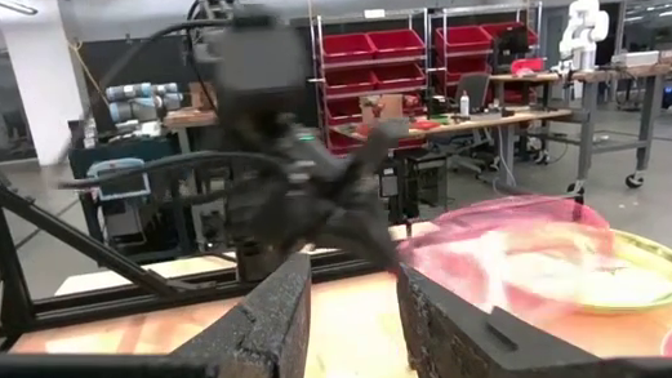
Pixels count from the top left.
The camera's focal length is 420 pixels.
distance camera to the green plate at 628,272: 35.8 centimeters
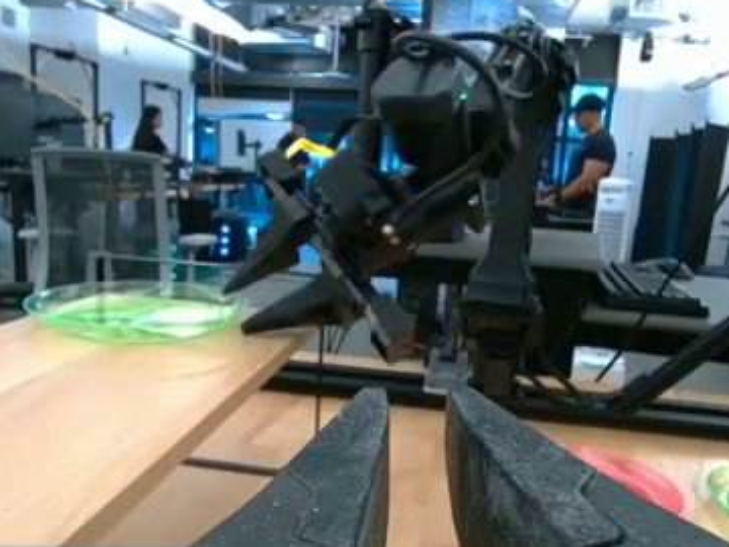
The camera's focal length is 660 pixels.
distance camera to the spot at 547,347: 109.2 centimeters
